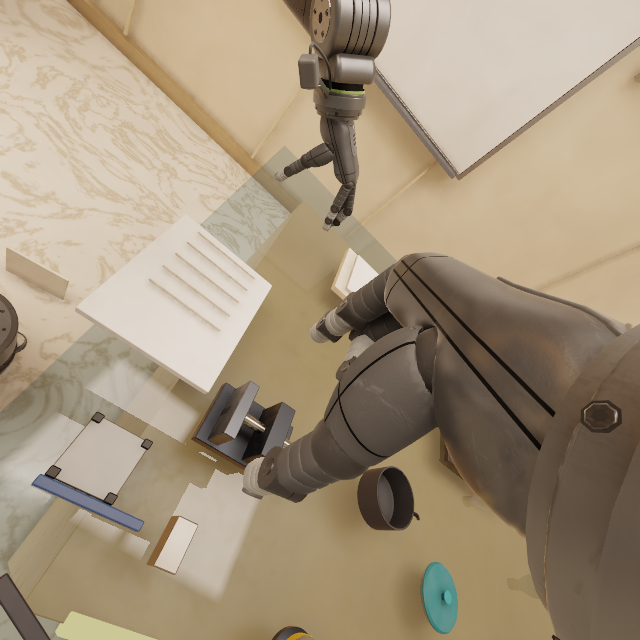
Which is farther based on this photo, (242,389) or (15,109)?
(15,109)

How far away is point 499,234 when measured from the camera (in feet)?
6.676

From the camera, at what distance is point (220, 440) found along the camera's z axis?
1.554 ft

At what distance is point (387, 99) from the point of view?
1.714 m

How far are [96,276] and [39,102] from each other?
0.851 m

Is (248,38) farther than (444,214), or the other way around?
(444,214)

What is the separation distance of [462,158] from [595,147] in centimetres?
61.7

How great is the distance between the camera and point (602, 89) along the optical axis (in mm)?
1475

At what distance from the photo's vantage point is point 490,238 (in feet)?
6.780

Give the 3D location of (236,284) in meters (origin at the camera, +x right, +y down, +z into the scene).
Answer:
(-0.165, -0.070, 0.653)

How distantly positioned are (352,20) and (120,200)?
1484mm

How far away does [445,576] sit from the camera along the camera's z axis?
700mm

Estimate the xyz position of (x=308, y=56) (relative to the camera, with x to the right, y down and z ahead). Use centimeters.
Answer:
(-1.1, -25.7, 32.2)

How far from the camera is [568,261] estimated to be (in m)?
2.035

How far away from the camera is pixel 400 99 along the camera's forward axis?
162.6 cm

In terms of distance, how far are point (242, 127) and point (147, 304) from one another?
1888 mm

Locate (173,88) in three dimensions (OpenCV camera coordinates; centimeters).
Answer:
(-84.8, -134.1, 191.2)

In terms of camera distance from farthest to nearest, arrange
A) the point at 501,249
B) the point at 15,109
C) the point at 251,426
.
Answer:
the point at 501,249 > the point at 15,109 > the point at 251,426

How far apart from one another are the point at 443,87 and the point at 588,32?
0.543 m

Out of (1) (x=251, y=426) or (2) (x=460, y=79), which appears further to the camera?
(2) (x=460, y=79)

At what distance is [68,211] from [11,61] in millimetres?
757

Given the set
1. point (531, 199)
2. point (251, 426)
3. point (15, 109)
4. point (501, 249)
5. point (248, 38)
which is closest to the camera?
point (251, 426)

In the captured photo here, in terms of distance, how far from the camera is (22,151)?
1286 mm
